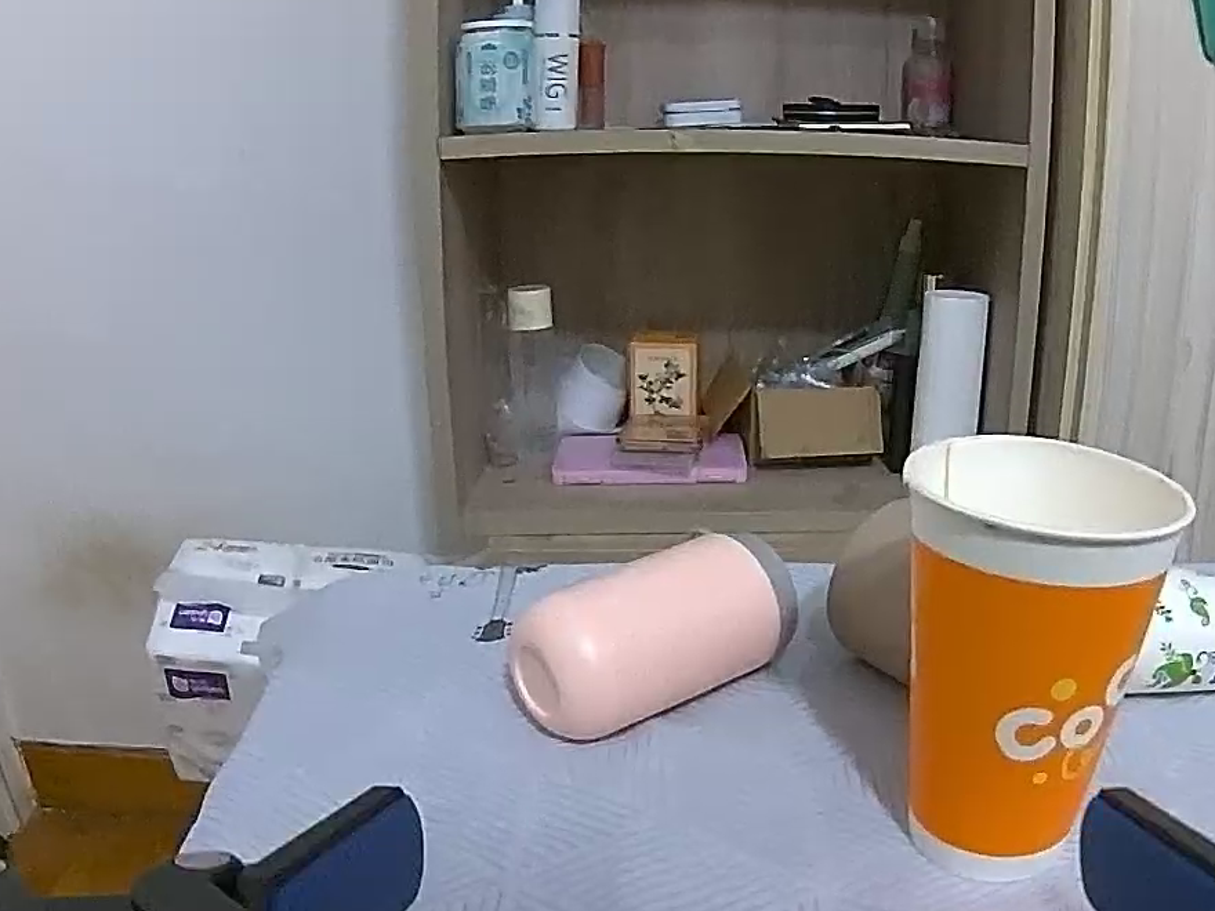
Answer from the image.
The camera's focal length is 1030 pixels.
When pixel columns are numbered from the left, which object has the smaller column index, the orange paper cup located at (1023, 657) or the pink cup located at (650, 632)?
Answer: The pink cup
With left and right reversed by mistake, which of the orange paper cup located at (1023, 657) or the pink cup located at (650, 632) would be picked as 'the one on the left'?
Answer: The orange paper cup
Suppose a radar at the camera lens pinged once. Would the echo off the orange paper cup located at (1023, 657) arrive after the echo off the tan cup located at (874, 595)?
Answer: No
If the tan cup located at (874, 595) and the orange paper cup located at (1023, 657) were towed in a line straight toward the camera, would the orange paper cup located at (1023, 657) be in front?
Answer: Yes
